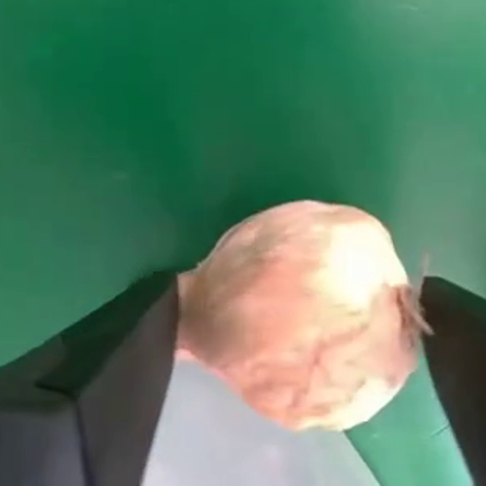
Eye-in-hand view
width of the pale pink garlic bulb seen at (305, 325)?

The pale pink garlic bulb seen at (305, 325): about 46 millimetres.

